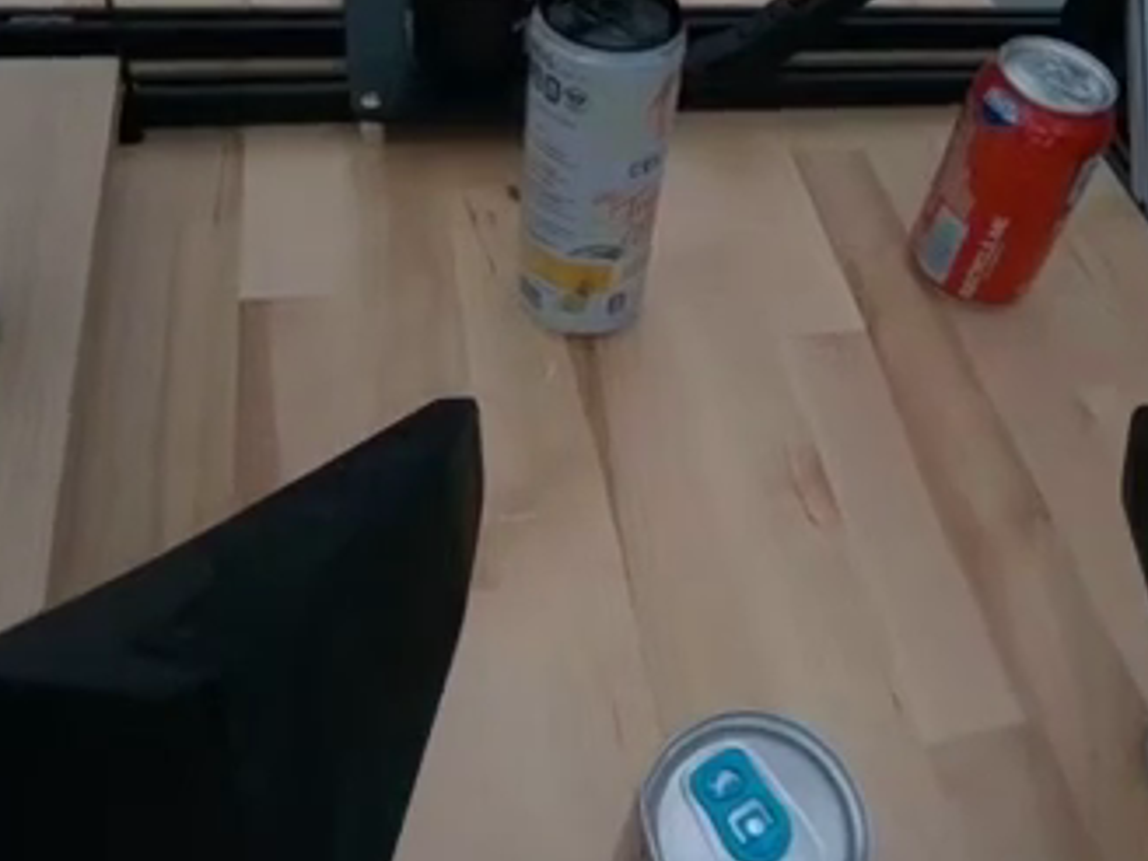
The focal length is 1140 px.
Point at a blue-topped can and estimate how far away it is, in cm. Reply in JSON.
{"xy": [754, 813], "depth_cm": 24.7}
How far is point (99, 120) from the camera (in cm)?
48.2
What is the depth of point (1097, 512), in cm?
49.1
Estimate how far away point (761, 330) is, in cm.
52.9
